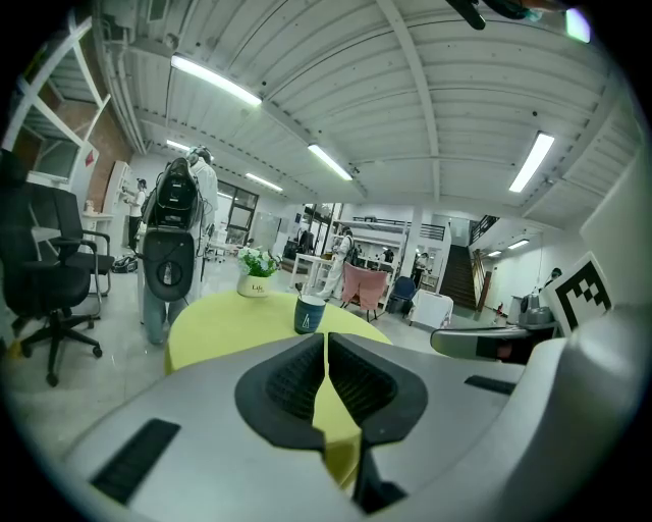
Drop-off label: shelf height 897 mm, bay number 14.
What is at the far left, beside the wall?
It is a black office chair on wheels.
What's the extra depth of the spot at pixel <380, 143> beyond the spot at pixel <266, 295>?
1.7 meters
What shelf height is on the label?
897 mm
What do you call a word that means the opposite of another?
An antonym
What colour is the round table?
The round table is yellow-green.
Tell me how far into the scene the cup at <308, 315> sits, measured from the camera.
0.4 meters
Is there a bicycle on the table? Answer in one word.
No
